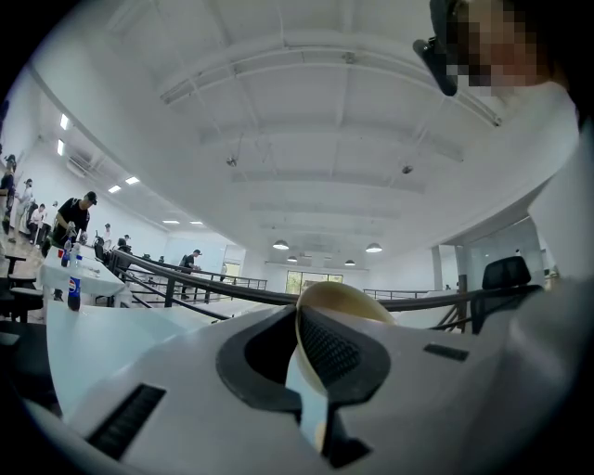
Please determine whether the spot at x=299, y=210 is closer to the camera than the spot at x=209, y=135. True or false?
False.

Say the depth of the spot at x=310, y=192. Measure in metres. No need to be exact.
Approx. 4.2 m.

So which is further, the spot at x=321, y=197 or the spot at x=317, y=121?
The spot at x=321, y=197.

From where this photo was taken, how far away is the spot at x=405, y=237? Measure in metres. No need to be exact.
Approx. 4.6 m.

